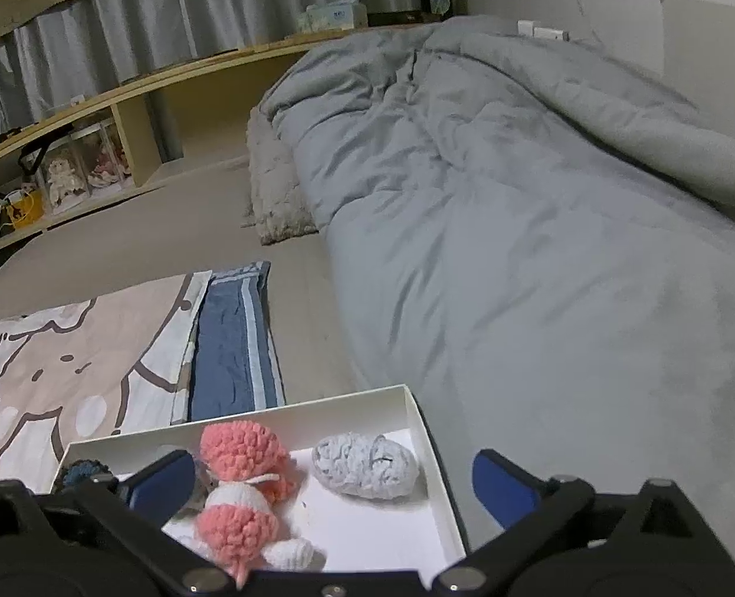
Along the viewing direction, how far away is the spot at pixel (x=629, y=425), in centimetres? approx. 18.4 centimetres
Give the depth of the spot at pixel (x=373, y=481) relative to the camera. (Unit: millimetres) approx. 286 millimetres
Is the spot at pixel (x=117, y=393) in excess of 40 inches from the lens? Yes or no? no
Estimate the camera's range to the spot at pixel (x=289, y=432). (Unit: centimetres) approx. 34.2 centimetres
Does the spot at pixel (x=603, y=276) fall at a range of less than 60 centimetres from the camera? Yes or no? yes
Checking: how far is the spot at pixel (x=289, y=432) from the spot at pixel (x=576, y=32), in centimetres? approx. 93.8 centimetres
